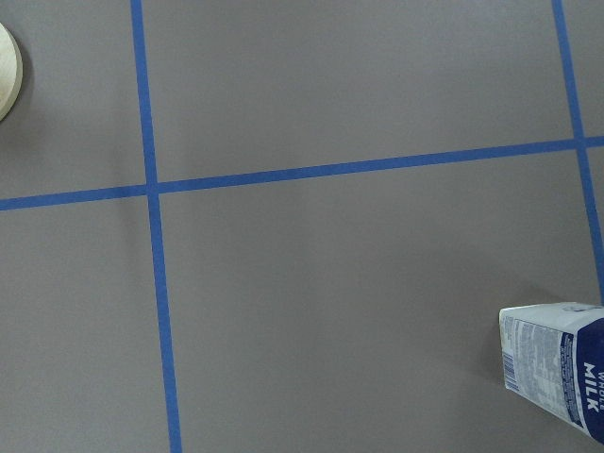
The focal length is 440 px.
From this vantage point, how far off is the spot at 93,265? Measure in cm. Roughly is fine. Around 39cm
How much distance separates the camera from the spot at 20,263? Measure in cm. Roughly is fine. Around 39cm
What's the depth to the spot at 67,167? Measure in cm. Roughly is fine. Around 40cm
How much distance separates the camera from the spot at 126,229? Measure in cm. Roughly is fine. Around 40cm
is the spot at 89,398 further away than 20cm from cam
Write 1 for yes and 0 for no. 1
the spot at 188,161 further than 20cm from cam
Write 1 for yes and 0 for no. 1
What's the z-distance of the spot at 359,330 from the camera? Measure in cm. Roughly is fine. Around 40cm
Report the point-to-point distance between the spot at 126,229 and the spot at 93,265. Measure in cm. Roughly is fine. Around 4cm
